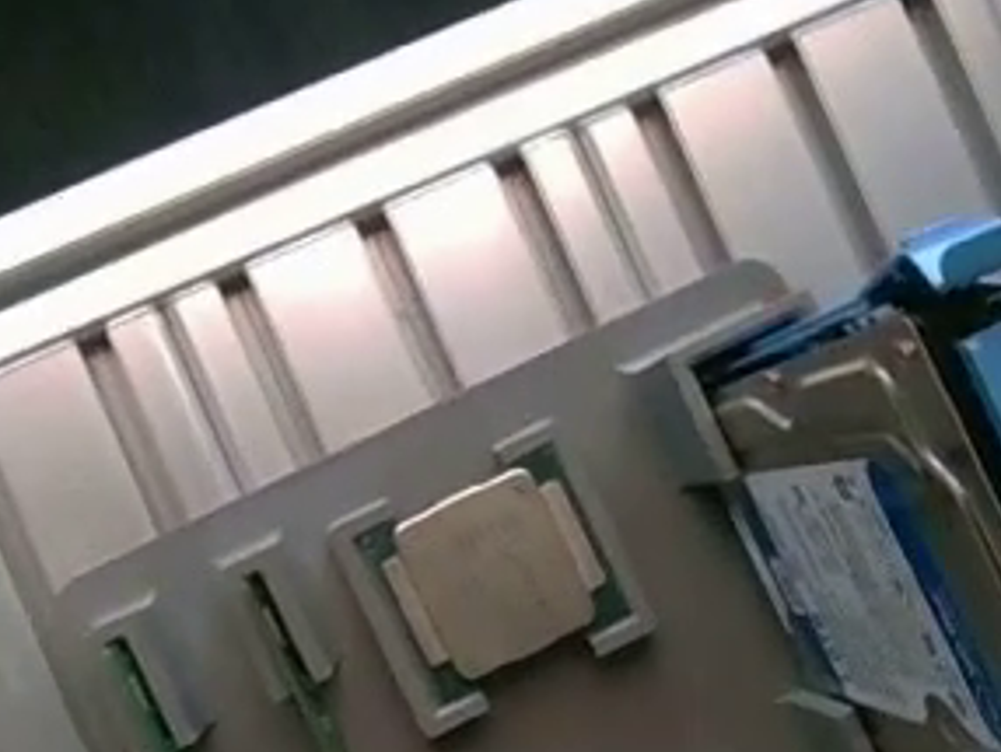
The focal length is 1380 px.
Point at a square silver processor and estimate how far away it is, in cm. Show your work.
Pixel: (495, 571)
Endpoints: (403, 617), (583, 532)
Size in pixels = sqrt((583 - 403)^2 + (617 - 532)^2) = 199 px
Actual size ≈ 5.0 cm
Depth = focal length * actual size / size in pixels = 1380 * 5.0 / 199 = 34.7 cm
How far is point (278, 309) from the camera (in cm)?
36.4
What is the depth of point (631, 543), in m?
0.357
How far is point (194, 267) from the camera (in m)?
0.364
